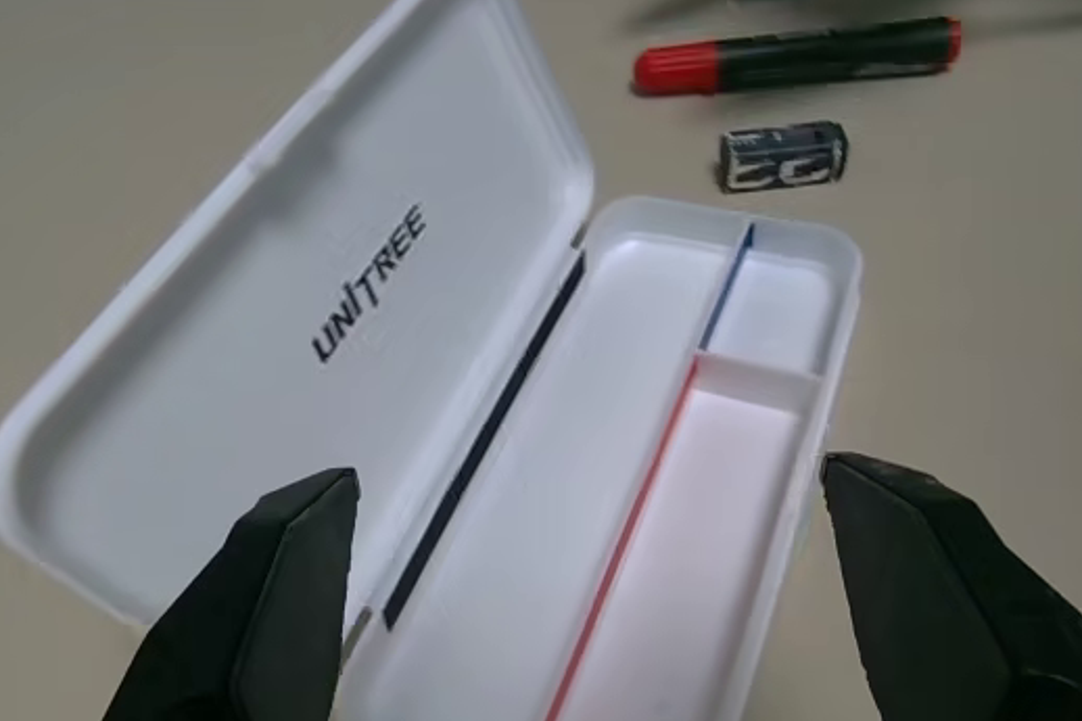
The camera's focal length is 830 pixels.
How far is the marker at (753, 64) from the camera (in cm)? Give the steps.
True size ≈ 12.4 cm
Edges: (636, 77), (960, 42)
Size in pixels = √((960 − 636)² + (77 − 42)²) = 326 px
Depth = focal length × true size / size in pixels = 830 × 12.4 / 326 = 31.6 cm
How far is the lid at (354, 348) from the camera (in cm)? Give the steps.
True size ≈ 8.9 cm
Edges: (200, 207), (464, 448)
Size in pixels = √((464 − 200)² + (448 − 207)²) = 357 px
Depth = focal length × true size / size in pixels = 830 × 8.9 / 357 = 20.7 cm
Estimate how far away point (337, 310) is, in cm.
19.7
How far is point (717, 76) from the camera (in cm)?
32.7
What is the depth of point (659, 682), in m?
0.192
